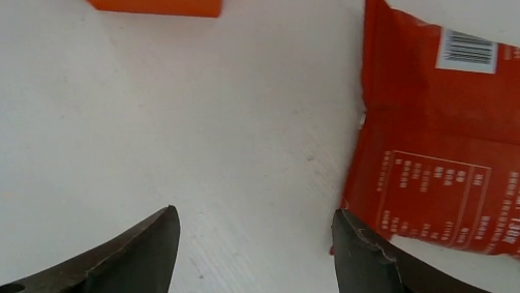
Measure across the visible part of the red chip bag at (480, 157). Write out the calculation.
Real size ≈ 12.6 cm
Opposite edges: (459, 248), (506, 46)
Size in the image = sqrt((506 - 459)^2 + (248 - 46)^2) = 207 px
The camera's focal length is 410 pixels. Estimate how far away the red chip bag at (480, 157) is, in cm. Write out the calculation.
Distance from the camera = focal length * real size / size in the image = 410 * 12.6 / 207 = 25.0 cm
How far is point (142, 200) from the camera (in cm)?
34.1
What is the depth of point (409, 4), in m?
0.331
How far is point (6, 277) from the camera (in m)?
0.347
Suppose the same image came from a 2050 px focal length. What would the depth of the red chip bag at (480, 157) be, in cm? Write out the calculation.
Distance from the camera = focal length * real size / size in the image = 2050 * 12.6 / 207 = 124.8 cm
